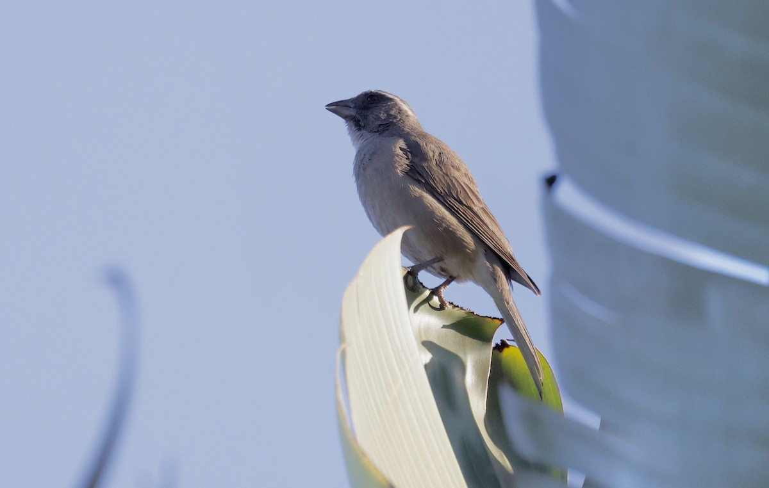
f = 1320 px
Would the bird make it through a 2 centimetres-wide passage?
Answer:
no
Work out how long the bird is. I need it in cm.
Answer:
~13.8 centimetres
Range to the bird, in cm?
Answer:
~51.3 centimetres
